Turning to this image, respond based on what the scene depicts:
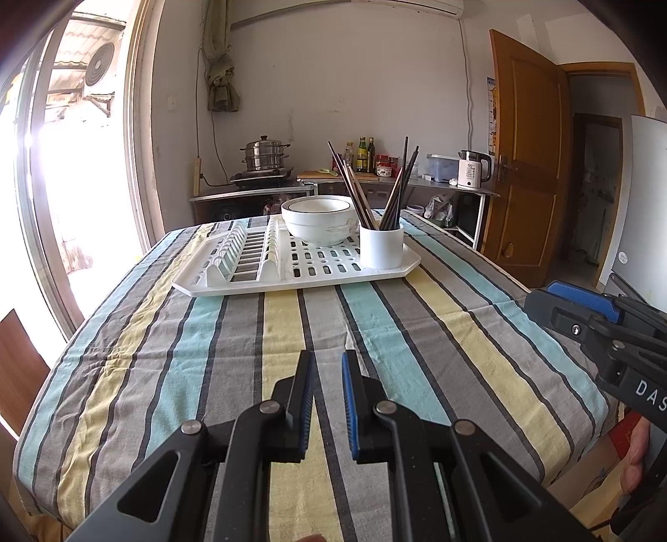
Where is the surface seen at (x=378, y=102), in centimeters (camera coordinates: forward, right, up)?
(138.1, 32.7, 129.6)

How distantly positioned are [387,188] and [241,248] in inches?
54.95

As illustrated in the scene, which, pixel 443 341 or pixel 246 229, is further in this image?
pixel 246 229

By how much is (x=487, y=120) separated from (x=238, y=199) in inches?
75.49

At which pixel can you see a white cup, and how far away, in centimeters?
(382, 246), 36.1 centimeters

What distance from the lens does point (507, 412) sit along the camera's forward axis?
169mm

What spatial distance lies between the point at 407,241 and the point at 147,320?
0.498 metres

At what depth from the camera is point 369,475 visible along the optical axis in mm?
141

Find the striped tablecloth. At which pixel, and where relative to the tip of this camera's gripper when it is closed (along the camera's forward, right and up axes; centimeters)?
[250,355], offset (11.2, -8.0, -2.9)

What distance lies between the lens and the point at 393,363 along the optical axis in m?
0.233

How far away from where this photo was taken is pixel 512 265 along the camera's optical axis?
5.196 feet

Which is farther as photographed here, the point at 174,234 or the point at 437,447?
the point at 174,234

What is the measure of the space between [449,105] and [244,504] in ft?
6.881

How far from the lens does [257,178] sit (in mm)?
1256

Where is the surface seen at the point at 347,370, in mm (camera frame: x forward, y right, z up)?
(103, 7, -33)

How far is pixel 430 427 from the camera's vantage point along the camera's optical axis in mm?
71

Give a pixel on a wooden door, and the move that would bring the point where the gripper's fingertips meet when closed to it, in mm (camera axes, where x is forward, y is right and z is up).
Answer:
(530, 167), offset (1054, 1353, 877)

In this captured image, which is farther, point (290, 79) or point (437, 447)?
point (290, 79)

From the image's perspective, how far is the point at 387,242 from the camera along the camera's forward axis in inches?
14.07

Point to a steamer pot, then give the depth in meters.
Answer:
(267, 156), 1.320 meters

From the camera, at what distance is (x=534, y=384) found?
18.8 cm

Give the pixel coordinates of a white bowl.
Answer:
(319, 221)

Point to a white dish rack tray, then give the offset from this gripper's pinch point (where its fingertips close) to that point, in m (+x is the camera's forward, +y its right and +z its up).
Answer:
(317, 279), offset (0.228, -0.018, 0.052)
